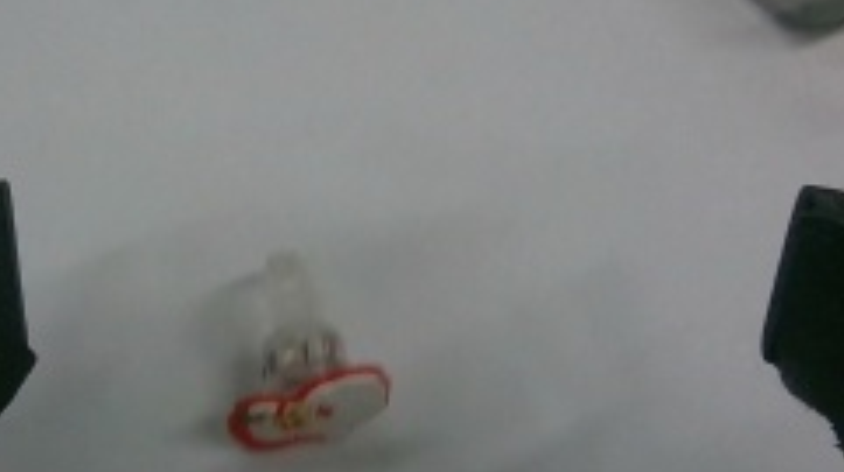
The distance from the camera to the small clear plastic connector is 12.3 centimetres.
